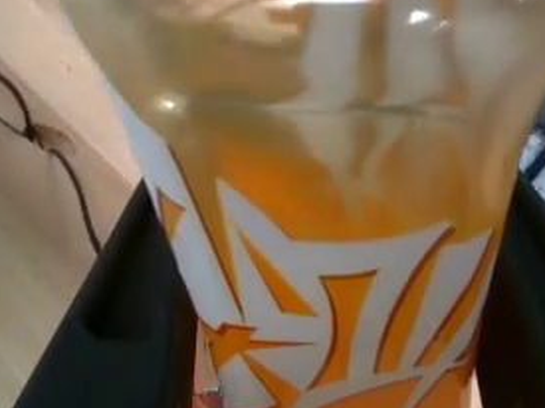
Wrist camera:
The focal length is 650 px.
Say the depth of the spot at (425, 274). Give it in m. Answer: About 0.077 m from the camera.
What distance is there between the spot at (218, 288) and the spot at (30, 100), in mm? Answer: The distance is about 570 mm.
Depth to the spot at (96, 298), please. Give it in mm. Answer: Maybe 85 mm.
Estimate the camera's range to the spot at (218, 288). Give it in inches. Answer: Close to 3.2 in.
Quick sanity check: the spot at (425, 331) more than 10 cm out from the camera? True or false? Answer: false
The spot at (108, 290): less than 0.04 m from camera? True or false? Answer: false
